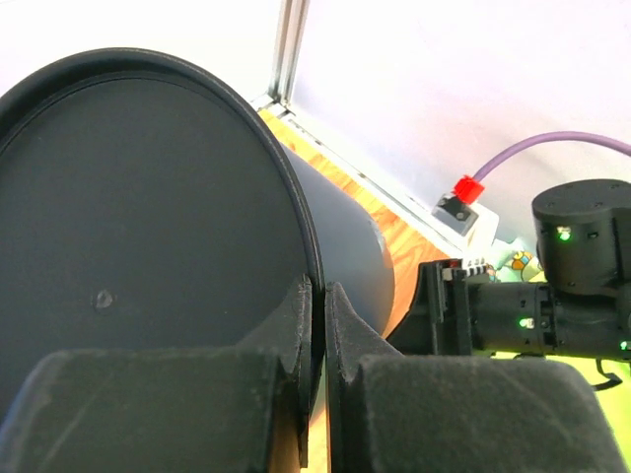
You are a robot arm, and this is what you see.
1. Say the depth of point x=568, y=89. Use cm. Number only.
42.1
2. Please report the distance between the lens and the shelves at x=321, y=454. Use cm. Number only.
no shelves in this image
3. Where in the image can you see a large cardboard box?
not in this picture
